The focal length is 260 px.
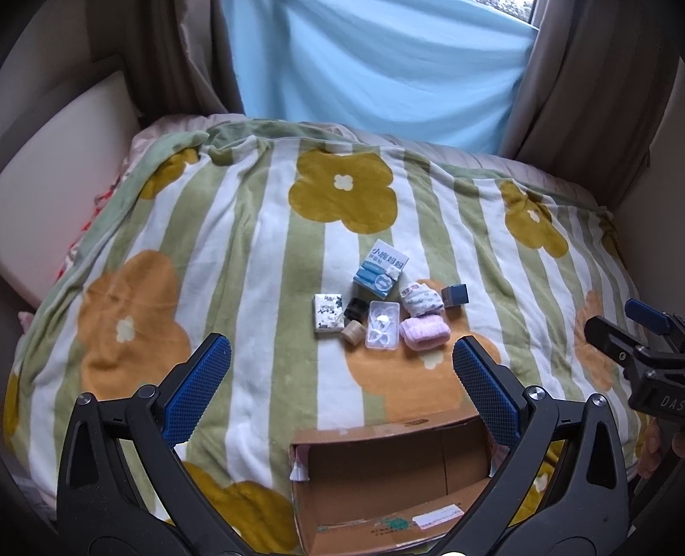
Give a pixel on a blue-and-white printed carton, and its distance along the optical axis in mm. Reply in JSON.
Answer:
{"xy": [380, 273], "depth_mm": 460}

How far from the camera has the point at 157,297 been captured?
39.9 centimetres

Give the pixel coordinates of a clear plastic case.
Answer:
[382,324]

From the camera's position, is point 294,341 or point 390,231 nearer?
point 294,341

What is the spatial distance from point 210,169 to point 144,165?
0.622 feet

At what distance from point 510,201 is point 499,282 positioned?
0.307 m

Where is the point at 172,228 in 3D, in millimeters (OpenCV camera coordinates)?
(-348, -80, 451)

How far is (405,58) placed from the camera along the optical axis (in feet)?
2.074

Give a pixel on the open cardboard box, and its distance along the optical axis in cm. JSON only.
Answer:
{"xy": [385, 483], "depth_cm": 29.4}

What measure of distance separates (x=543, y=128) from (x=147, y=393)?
1.187 metres

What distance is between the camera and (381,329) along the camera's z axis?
0.439 metres

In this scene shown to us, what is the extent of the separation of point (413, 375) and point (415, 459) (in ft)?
0.484

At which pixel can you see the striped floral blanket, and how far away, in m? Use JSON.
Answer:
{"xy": [240, 239], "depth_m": 0.493}

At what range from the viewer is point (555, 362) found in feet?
1.303

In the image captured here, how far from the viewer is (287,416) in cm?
35.1

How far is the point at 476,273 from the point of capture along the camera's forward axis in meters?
0.528

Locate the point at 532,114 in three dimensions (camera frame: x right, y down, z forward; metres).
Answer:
(0.741, -0.595, 0.682)

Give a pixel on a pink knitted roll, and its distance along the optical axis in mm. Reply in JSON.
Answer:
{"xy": [424, 331], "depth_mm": 422}

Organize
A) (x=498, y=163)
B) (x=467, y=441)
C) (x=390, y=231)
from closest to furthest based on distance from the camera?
(x=467, y=441) < (x=390, y=231) < (x=498, y=163)

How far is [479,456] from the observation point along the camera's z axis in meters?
0.313

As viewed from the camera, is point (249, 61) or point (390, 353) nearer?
point (390, 353)

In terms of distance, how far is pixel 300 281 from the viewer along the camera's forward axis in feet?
1.573
